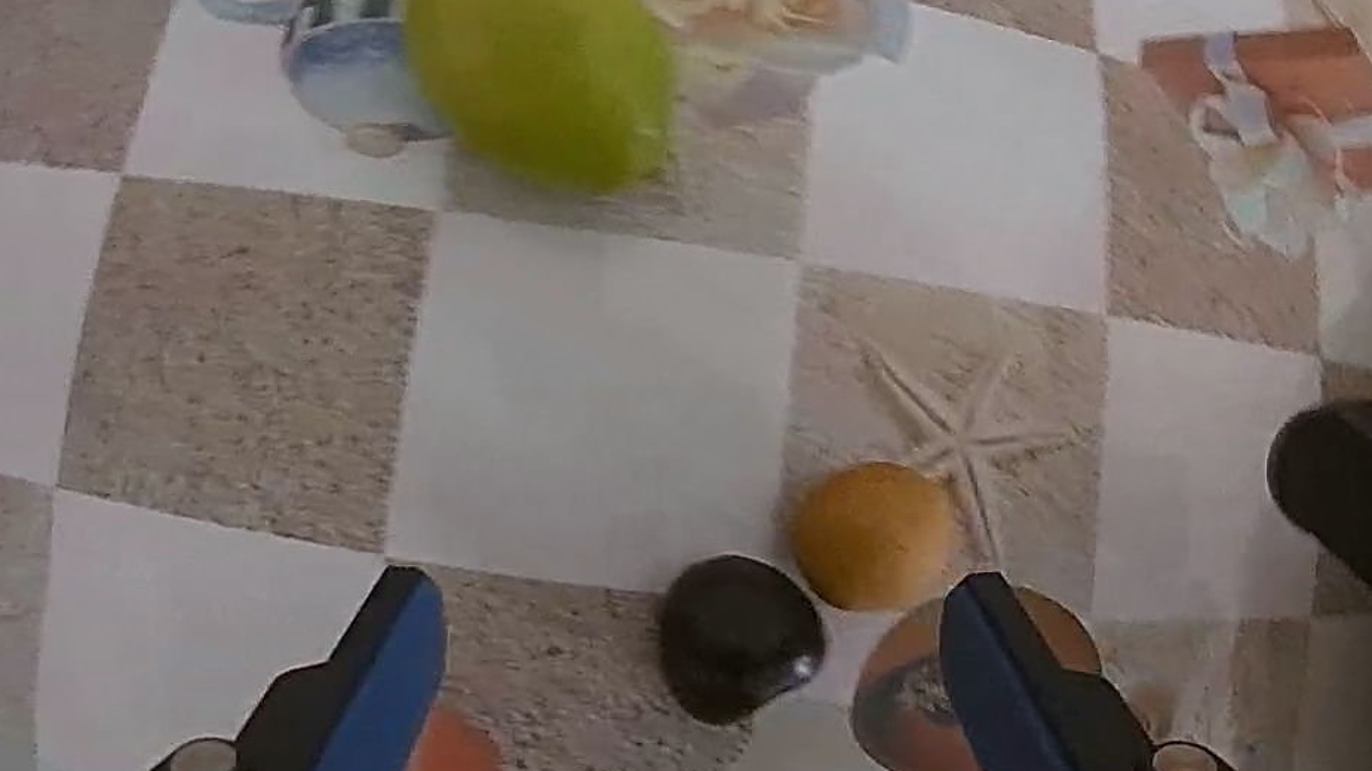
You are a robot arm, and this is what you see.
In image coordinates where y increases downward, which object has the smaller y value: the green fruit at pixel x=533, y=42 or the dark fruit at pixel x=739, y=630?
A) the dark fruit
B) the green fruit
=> B
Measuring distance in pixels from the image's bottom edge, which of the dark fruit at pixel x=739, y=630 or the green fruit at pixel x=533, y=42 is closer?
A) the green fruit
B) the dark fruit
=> B
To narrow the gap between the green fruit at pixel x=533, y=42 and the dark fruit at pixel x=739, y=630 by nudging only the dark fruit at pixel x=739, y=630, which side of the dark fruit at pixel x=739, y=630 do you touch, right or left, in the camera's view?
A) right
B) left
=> A
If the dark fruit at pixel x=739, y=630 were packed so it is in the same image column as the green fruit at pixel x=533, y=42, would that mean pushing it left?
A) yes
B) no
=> A
